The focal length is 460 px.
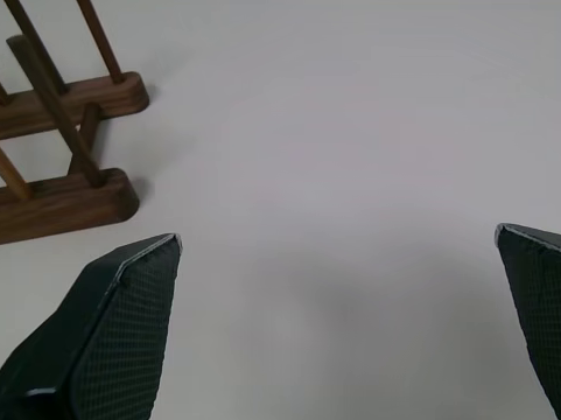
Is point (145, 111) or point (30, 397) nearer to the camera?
point (30, 397)

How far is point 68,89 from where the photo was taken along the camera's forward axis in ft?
1.05

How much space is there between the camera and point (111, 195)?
0.24 meters

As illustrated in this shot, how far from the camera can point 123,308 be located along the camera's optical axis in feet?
0.24

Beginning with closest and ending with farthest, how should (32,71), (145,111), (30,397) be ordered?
(30,397) < (32,71) < (145,111)

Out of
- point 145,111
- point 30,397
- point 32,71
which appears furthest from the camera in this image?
point 145,111

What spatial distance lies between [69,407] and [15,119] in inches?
11.93

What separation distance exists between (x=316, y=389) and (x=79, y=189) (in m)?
0.16

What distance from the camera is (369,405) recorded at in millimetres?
151

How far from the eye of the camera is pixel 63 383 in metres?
0.06

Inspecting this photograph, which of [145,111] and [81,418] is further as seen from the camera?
[145,111]

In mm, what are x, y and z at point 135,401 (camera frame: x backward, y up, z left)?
(-75, -31, 24)

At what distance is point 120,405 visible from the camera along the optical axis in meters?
0.07

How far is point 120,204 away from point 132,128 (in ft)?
0.28

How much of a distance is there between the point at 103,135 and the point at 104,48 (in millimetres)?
55

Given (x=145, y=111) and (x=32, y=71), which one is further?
(x=145, y=111)

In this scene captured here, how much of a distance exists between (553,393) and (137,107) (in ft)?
0.97

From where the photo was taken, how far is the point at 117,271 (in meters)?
0.07

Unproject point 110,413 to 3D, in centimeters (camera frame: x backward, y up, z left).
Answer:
(-6.7, -2.9, 2.5)

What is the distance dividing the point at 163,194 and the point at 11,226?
0.08m

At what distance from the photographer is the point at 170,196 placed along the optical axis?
0.834 feet

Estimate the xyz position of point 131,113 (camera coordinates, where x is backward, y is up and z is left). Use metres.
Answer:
(-0.316, 0.065, 0.101)

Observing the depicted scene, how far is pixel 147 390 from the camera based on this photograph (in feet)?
0.27
